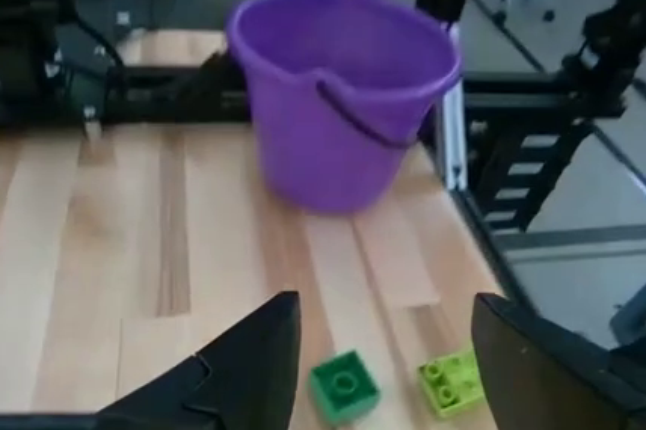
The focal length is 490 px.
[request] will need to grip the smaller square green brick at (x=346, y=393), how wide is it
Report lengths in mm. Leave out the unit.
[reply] 35
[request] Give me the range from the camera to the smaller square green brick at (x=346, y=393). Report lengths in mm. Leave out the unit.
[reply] 283
